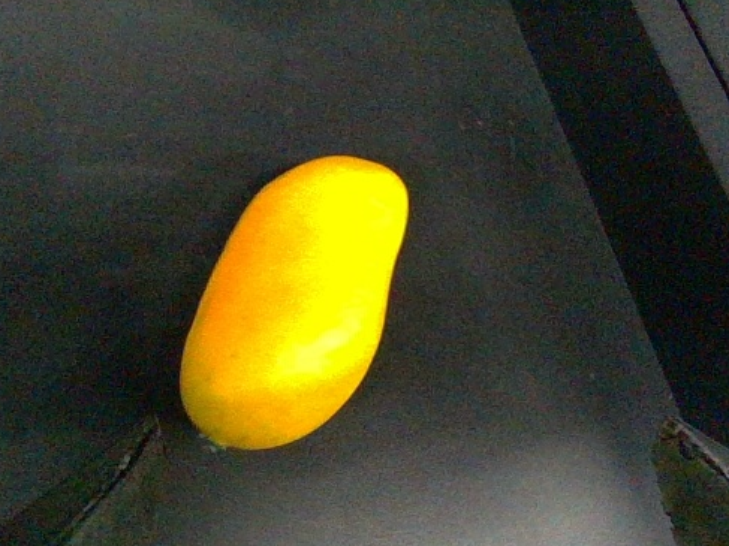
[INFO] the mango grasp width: 5.7 cm.
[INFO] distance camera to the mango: 17.4 cm.
